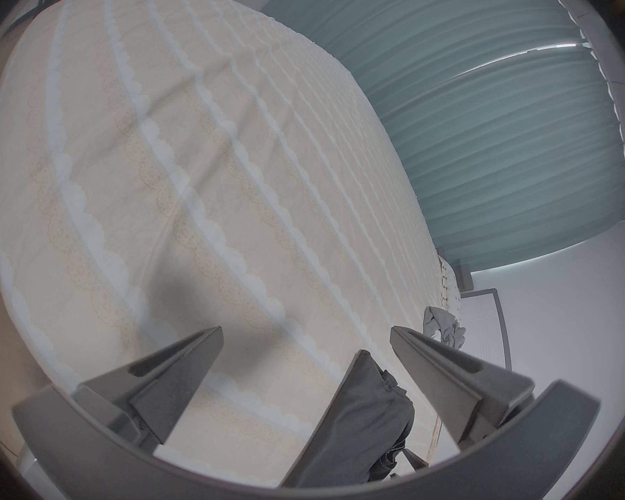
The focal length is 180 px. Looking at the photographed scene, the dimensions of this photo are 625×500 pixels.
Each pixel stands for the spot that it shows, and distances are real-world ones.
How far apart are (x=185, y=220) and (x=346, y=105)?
1.994 ft

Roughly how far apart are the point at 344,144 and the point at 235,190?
0.311 m

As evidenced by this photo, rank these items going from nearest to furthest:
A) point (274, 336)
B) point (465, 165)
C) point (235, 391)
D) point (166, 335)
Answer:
1. point (166, 335)
2. point (235, 391)
3. point (274, 336)
4. point (465, 165)

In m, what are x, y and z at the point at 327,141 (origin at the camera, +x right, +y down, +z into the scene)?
(0.029, -0.200, 0.306)

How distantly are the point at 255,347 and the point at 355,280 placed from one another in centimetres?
17.7

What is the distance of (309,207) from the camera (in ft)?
0.746

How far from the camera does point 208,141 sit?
0.452 ft

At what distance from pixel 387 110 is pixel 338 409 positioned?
5.476 ft

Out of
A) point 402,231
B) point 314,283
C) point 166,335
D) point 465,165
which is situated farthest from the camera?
point 465,165

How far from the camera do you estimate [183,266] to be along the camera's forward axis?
0.111 meters

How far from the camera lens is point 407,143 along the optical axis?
3.961 feet

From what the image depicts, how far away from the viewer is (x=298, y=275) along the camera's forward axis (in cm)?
19.0

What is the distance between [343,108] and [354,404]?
26.09 inches

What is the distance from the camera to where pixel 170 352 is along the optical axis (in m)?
0.057

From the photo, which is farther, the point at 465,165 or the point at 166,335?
the point at 465,165

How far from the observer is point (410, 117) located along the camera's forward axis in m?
1.082

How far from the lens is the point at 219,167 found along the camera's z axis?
145 millimetres

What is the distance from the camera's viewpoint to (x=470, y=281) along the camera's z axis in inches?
55.43

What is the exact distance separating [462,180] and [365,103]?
0.999m

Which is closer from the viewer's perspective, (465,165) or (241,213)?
(241,213)

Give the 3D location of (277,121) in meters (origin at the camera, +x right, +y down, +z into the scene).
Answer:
(-0.047, -0.176, 0.215)

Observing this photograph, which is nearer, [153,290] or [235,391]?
[153,290]

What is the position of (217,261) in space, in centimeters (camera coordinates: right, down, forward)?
(-7.3, 1.0, 13.1)
